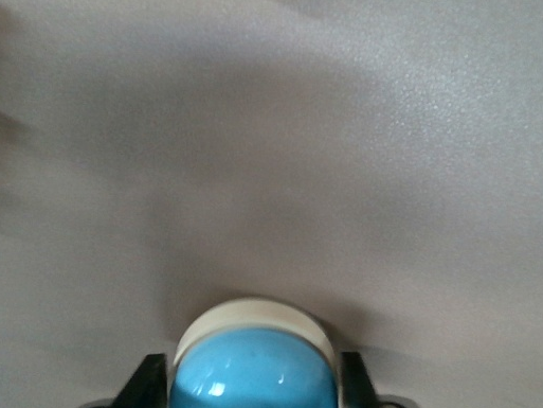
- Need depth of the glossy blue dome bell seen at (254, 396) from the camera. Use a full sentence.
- The estimated depth of the glossy blue dome bell seen at (254, 396) from the camera is 11.9 centimeters.
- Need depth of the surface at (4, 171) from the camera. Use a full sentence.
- The estimated depth of the surface at (4, 171) from the camera is 14.2 centimeters.
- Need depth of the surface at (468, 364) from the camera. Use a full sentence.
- The estimated depth of the surface at (468, 364) from the camera is 14.9 centimeters.
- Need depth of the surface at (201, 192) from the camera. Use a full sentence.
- The estimated depth of the surface at (201, 192) from the camera is 13.9 centimeters.
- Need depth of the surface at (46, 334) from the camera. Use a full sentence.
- The estimated depth of the surface at (46, 334) from the camera is 15.7 centimeters.
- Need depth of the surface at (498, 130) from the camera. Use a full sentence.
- The estimated depth of the surface at (498, 130) from the camera is 12.8 centimeters.
